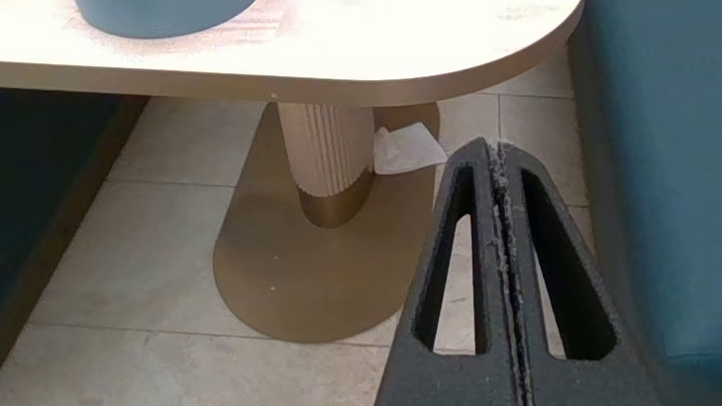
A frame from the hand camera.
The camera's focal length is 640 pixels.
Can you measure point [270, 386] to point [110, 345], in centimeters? 28.1 cm
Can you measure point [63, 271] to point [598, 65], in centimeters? 97.8 cm
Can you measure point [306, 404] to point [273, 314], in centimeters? 17.4 cm
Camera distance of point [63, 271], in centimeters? 119.4 cm
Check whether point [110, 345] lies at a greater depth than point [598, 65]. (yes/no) yes
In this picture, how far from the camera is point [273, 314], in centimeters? 112.1 cm
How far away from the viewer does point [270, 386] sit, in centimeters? 103.9 cm
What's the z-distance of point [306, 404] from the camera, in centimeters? 101.7 cm
